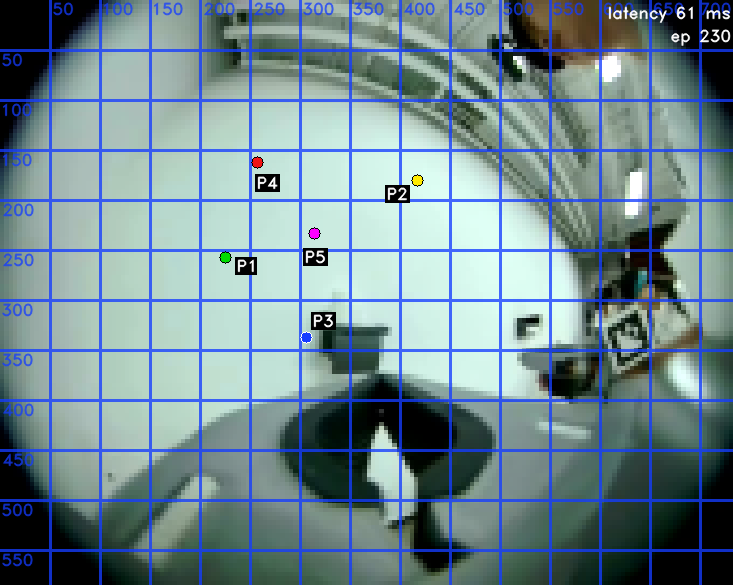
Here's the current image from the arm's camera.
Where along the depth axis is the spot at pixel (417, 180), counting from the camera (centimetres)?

82.4 centimeters

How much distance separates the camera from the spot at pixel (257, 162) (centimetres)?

52.5 centimeters

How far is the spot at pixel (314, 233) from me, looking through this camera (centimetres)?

58.2 centimeters

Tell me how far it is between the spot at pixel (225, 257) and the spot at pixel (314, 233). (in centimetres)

31.4 centimeters

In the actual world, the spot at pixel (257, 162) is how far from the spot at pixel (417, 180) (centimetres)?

77.4 centimeters

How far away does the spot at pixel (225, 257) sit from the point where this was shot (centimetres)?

45.6 centimeters

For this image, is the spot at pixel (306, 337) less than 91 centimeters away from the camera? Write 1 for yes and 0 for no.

1

